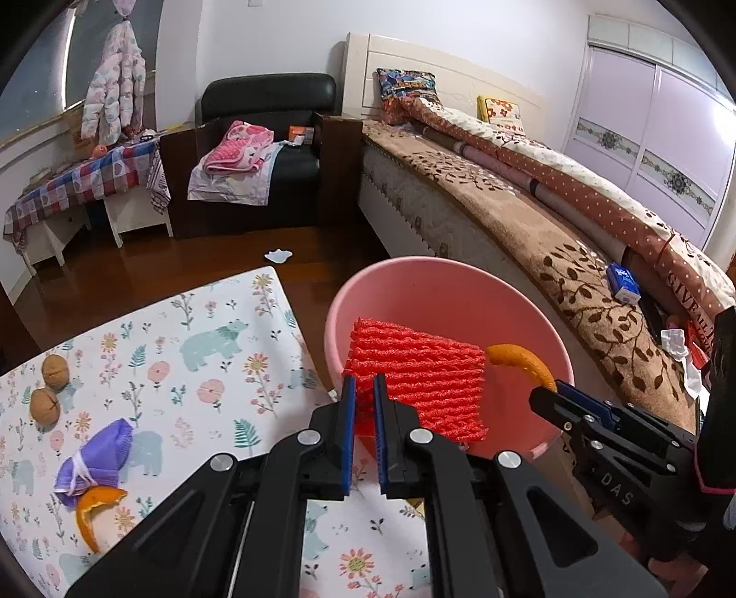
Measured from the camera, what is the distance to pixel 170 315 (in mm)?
228

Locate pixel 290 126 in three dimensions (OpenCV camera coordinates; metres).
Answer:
(-0.404, -0.999, 1.253)

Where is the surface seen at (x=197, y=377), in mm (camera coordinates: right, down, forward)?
(-137, 53, 198)

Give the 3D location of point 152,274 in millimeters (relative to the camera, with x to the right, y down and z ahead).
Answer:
(-944, -168, 987)

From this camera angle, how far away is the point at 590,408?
0.426ft

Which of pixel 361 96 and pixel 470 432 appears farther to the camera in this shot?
pixel 361 96

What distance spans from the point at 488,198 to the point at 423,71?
1.45 metres

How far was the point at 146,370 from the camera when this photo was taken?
190 mm

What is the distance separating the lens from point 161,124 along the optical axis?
1122 millimetres

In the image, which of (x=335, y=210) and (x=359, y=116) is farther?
(x=359, y=116)

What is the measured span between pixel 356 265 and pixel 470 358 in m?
1.01

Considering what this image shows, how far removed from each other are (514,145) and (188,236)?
1.43 m

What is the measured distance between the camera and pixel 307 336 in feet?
2.86

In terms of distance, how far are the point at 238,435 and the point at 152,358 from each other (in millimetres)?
114

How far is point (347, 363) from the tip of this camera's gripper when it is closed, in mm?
14

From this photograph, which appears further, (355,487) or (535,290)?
(535,290)

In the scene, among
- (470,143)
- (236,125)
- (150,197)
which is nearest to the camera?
(470,143)

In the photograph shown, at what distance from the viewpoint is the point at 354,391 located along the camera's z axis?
0.11 meters

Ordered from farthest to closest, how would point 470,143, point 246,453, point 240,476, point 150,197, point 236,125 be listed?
1. point 236,125
2. point 150,197
3. point 470,143
4. point 246,453
5. point 240,476

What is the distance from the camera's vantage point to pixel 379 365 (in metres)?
0.14

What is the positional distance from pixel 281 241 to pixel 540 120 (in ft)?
7.86

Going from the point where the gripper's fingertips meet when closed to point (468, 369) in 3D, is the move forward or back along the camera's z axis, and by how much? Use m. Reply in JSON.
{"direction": "forward", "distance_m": 0.025}

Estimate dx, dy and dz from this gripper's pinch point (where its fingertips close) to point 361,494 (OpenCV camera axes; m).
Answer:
(-0.002, 0.079, 0.021)

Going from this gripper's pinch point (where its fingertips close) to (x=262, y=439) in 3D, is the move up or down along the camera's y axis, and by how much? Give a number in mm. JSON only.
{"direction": "down", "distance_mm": 54}

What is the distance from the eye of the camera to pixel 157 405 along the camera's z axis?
173 mm

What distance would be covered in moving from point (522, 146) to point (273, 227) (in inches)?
43.30

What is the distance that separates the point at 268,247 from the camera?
118.0cm
